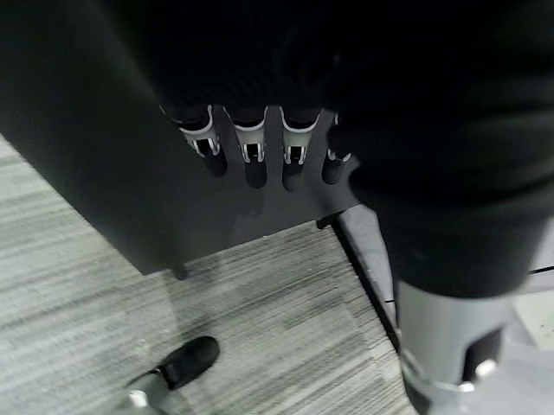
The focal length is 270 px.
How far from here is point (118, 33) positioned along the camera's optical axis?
2.77 inches

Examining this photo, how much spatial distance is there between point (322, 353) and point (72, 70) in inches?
25.93

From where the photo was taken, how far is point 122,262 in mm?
585

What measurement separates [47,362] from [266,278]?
43.9 cm

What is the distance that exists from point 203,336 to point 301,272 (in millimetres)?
268

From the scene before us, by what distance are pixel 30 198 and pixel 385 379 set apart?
2.924ft

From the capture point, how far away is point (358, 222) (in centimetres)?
67.4

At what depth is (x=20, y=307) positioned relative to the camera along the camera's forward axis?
20.02 inches

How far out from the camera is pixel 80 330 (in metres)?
0.523

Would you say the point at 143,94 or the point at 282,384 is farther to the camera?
the point at 282,384

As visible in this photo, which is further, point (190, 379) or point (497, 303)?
point (190, 379)

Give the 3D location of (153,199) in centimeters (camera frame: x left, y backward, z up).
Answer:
(9.8, -20.5, 1.8)

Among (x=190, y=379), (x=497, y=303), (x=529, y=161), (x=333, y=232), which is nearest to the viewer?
(x=529, y=161)

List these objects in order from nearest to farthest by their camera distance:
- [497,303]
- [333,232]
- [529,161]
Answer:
[529,161] < [497,303] < [333,232]

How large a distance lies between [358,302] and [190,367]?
41.7cm

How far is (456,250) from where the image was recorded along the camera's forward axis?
0.227 feet

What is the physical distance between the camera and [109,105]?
0.141 m

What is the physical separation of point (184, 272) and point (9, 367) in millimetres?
332

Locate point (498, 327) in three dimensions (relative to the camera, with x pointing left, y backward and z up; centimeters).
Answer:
(-6.7, -8.5, -3.3)

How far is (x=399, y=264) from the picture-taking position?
8.6 centimetres

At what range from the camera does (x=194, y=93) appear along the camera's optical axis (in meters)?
0.081

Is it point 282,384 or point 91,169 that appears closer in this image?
point 91,169

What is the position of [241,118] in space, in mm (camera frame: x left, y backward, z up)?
(17, -115, 44)
